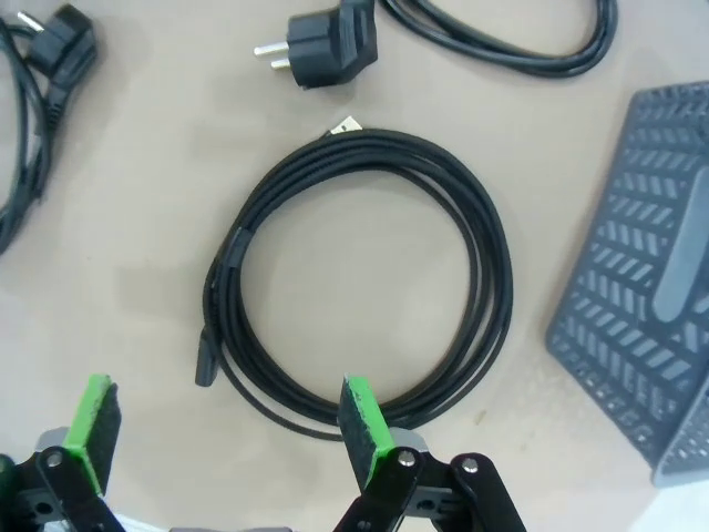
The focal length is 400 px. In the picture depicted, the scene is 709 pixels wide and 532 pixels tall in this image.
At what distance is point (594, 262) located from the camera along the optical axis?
172 mm

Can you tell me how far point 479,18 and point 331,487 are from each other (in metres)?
0.28

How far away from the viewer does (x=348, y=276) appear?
221 millimetres

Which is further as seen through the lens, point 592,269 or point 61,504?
point 592,269

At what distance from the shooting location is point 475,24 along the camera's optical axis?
167 millimetres

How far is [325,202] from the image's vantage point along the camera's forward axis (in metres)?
0.21

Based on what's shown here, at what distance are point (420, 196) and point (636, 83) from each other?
0.13 m

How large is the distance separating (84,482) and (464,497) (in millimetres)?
89

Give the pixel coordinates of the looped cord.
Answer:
(493, 278)

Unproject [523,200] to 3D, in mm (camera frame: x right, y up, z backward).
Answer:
(87, 39, -185)

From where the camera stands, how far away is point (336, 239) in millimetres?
217

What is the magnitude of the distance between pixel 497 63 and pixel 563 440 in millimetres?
218

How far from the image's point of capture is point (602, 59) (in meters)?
0.15

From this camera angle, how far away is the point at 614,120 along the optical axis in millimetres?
160

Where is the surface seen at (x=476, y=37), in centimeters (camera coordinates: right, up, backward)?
(6.3, 11.8, -16.6)

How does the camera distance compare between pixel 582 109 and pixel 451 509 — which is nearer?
pixel 451 509

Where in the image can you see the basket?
(647, 287)

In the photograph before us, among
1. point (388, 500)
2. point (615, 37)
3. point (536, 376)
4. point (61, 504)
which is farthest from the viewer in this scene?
point (536, 376)

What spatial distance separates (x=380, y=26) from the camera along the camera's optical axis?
7.09 inches
